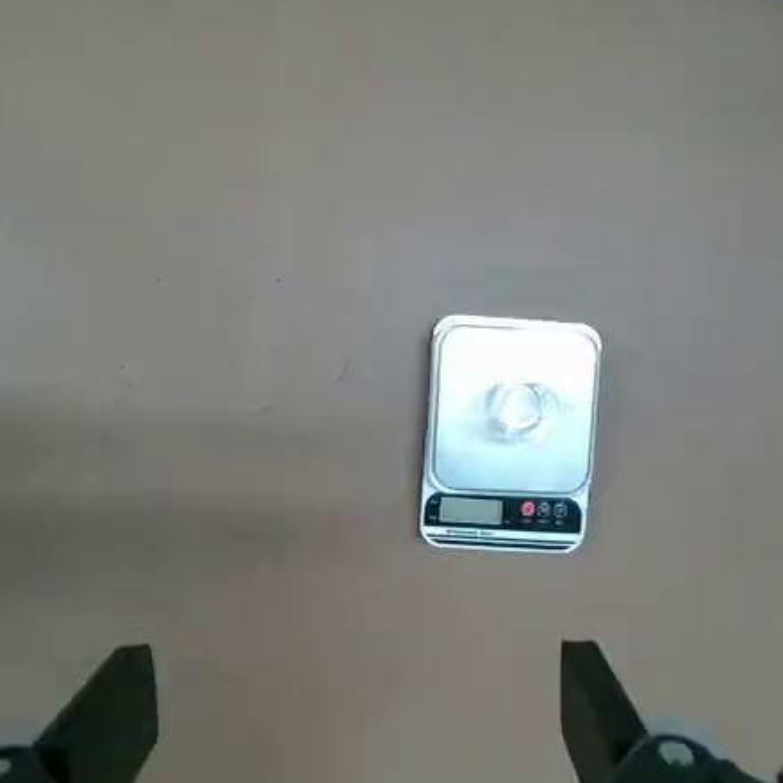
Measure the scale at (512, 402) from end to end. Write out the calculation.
Actual size ≈ 20.3 cm
Opposite edges: (502, 550), (518, 319)
Size in pixels = √((518 − 502)² + (550 − 319)²) = 232 px
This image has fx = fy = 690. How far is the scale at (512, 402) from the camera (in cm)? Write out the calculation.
Depth = focal length × actual size ÷ size in pixels = 690 × 20.3 ÷ 232 = 60.4 cm
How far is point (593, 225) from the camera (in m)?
0.61
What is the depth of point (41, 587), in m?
0.61
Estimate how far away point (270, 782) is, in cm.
63.0
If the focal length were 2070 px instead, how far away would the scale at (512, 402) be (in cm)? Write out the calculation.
Depth = focal length × actual size ÷ size in pixels = 2070 × 20.3 ÷ 232 = 181.1 cm
